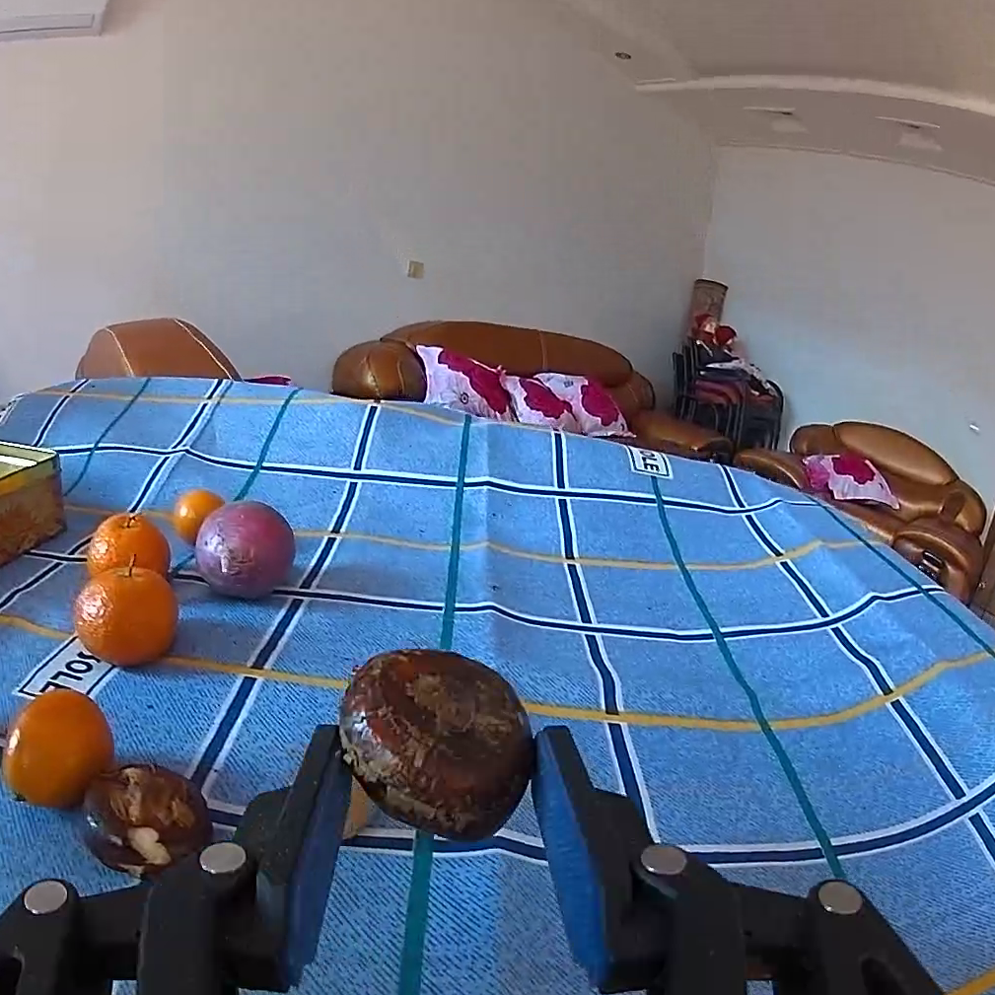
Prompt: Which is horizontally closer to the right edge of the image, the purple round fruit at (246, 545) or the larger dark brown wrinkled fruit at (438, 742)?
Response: the larger dark brown wrinkled fruit

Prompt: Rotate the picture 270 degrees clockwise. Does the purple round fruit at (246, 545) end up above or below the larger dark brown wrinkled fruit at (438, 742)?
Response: below

